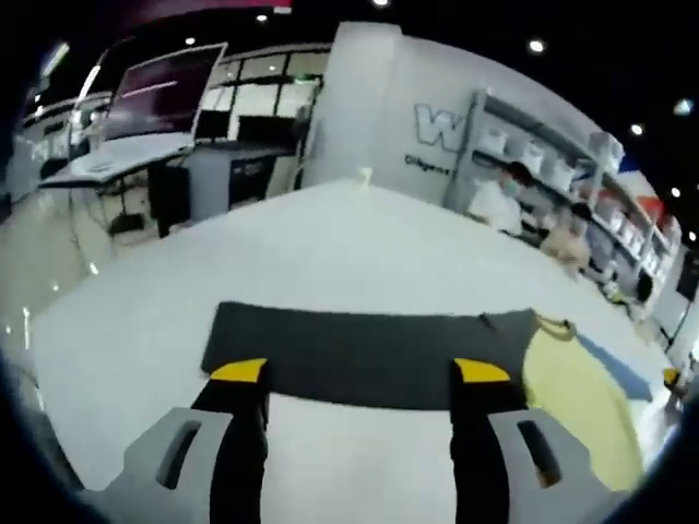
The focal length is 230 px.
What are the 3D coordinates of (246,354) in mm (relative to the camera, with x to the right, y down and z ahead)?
(-72, 59, 133)

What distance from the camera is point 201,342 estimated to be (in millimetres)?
125

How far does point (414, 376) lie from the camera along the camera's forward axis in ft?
0.54

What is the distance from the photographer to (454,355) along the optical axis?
194mm

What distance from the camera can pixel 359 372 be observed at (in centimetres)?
15.3

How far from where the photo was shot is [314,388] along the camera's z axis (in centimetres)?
13.2

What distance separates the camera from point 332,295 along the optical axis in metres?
0.21

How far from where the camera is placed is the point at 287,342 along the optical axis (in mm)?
153

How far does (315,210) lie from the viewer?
1.106 ft

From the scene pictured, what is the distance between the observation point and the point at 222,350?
12.7 cm

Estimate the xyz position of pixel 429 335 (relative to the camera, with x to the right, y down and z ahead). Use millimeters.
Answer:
(71, 68, 207)

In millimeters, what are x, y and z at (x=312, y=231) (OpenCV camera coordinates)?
(-52, -40, 284)

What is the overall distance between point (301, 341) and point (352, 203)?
1.000ft
